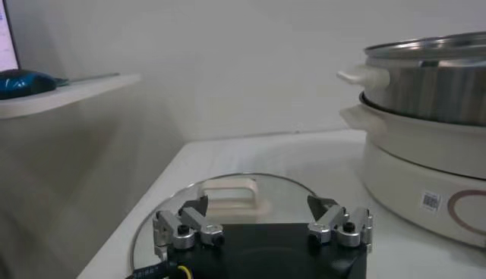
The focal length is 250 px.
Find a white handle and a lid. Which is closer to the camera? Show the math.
White handle: at (365, 76), depth ≈ 30.4 cm
Lid: at (252, 198), depth ≈ 34.1 cm
Comparison: 30.4 < 34.1
Answer: white handle
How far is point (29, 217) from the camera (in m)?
0.844
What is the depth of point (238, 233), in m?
0.163
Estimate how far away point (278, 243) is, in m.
0.151
